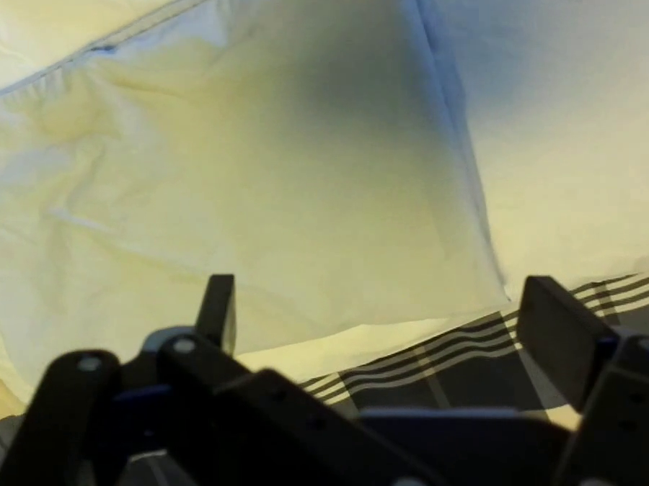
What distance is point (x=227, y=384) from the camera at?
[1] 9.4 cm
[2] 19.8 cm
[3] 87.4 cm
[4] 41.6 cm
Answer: [1]
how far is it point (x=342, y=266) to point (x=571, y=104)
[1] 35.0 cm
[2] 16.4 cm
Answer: [2]
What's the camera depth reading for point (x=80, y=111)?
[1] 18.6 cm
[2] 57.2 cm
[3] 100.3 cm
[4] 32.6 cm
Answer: [4]
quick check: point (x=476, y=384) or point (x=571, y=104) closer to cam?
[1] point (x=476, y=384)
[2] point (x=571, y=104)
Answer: [2]
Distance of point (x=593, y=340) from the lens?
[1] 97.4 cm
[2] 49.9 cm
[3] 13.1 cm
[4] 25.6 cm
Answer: [3]
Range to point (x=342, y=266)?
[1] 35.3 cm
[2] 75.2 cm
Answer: [1]
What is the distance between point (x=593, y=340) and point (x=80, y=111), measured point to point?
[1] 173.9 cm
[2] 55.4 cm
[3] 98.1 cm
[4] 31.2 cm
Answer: [4]
